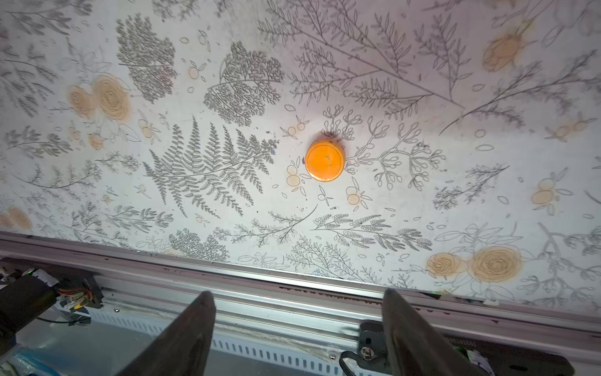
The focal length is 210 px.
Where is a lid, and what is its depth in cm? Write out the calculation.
Location: (324, 158)
Opposite edges: (315, 179), (333, 143)
Size in the image = √((333 - 315)² + (179 - 143)²) = 40 px
Physical size ≈ 3.5 cm
Distance from the camera = focal length × physical size / size in the image = 210 × 3.5 / 40 = 18.4 cm
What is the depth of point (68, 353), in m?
0.447
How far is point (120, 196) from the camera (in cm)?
26.6
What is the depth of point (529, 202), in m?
0.183
